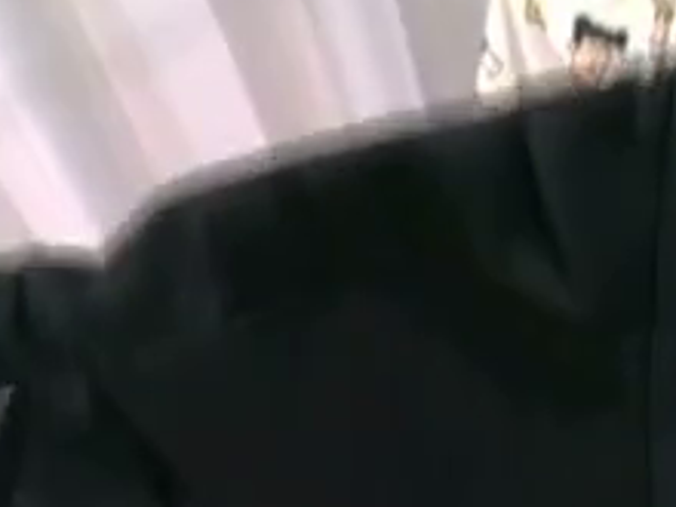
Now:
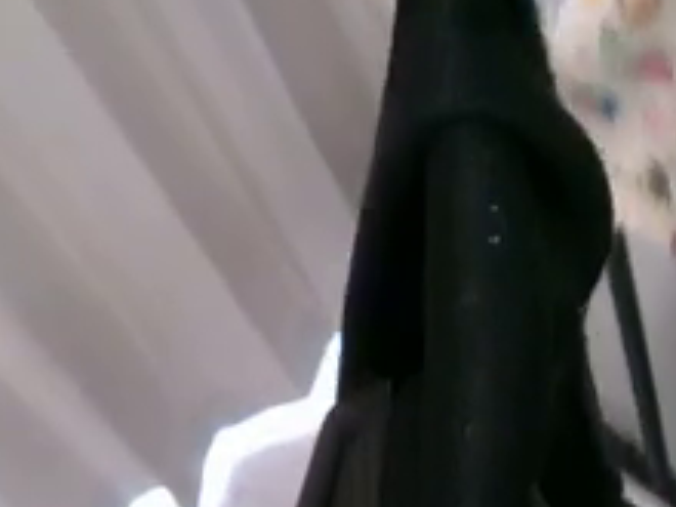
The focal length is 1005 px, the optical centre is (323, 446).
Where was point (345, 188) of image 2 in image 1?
hidden
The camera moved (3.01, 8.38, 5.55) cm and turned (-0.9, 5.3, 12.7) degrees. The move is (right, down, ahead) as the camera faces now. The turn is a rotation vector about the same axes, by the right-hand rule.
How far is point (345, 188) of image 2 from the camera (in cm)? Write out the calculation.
Same point in image 1: hidden, so can't triangulate
Depth ≈ 147.1 cm
